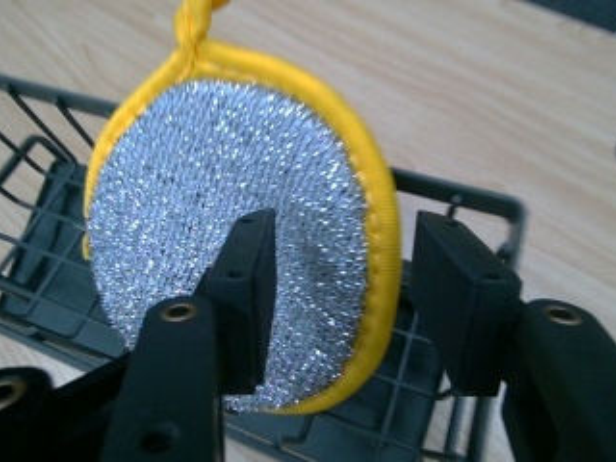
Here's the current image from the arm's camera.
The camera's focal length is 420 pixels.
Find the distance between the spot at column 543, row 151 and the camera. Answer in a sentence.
The spot at column 543, row 151 is at a depth of 0.25 m.
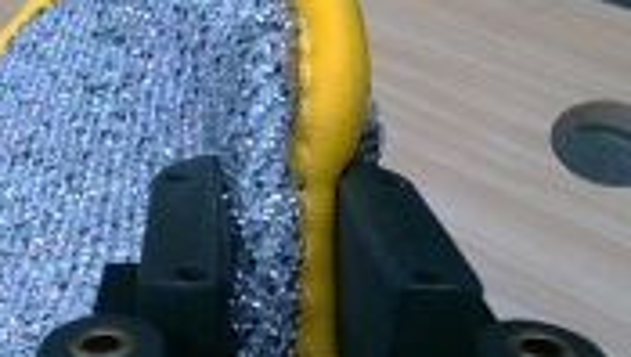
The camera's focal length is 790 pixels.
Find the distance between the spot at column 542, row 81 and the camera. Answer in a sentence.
The spot at column 542, row 81 is at a depth of 0.39 m.
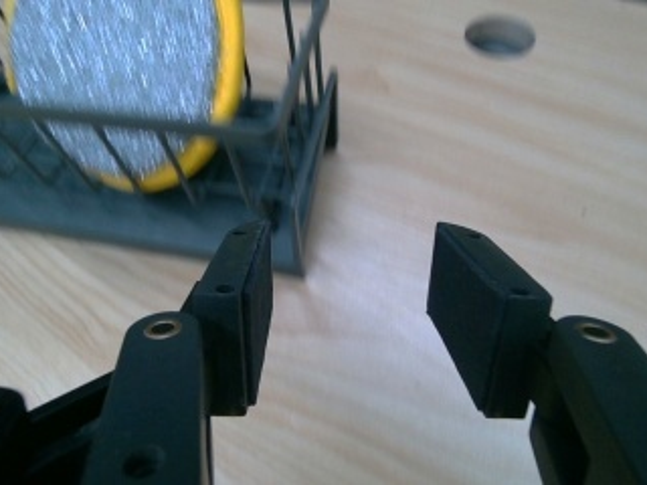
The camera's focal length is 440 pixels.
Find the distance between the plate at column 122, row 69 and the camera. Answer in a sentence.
The plate at column 122, row 69 is at a depth of 0.18 m.
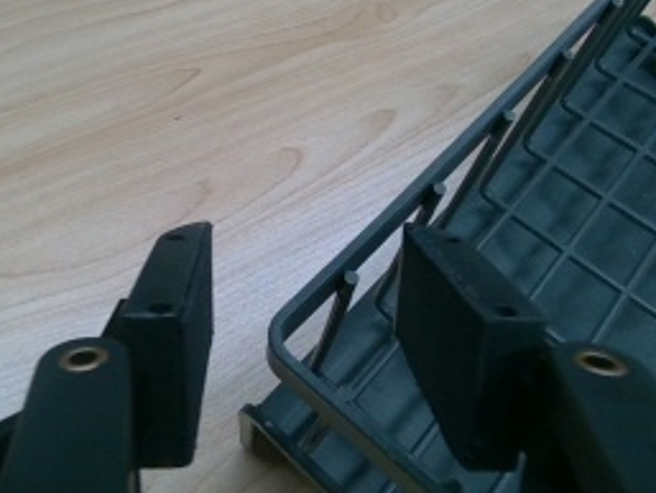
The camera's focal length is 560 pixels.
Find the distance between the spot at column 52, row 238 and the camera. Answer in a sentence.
The spot at column 52, row 238 is at a depth of 0.20 m.
